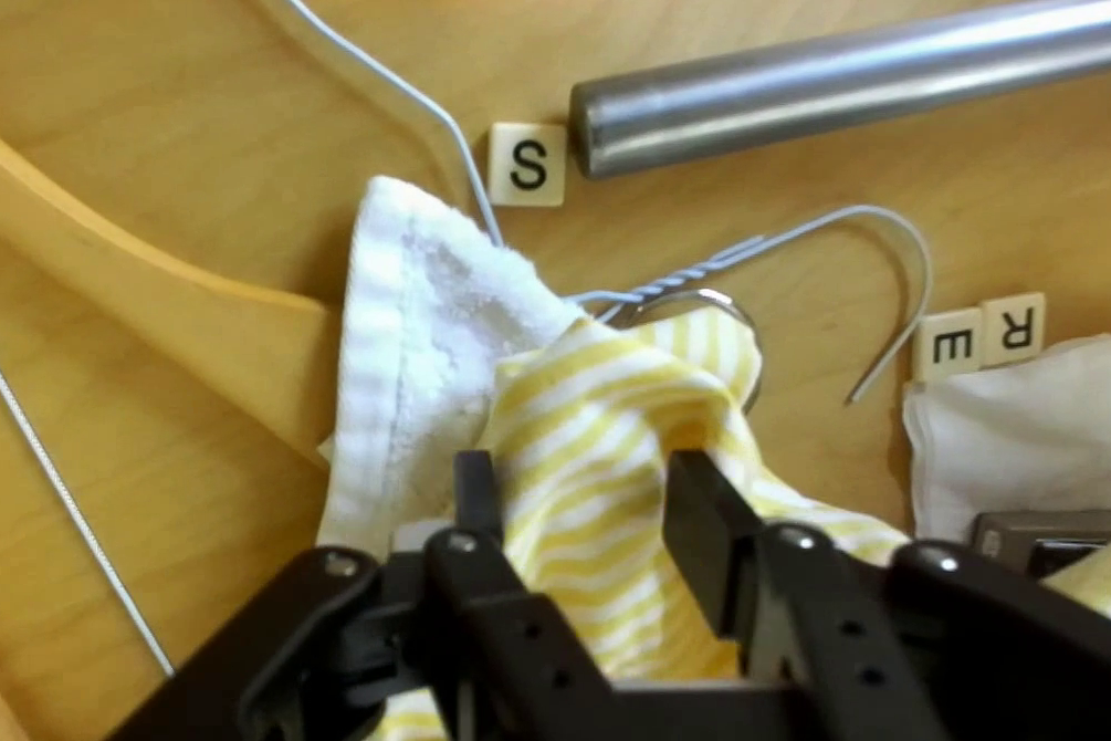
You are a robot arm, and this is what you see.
- Please check if one of the tiles's width goes beyond 8 mm.
- Yes.
- Checking: how far is the white cloth from my camera right now? I need it in millimeters. Tell me briefly.
- Roughly 193 mm.
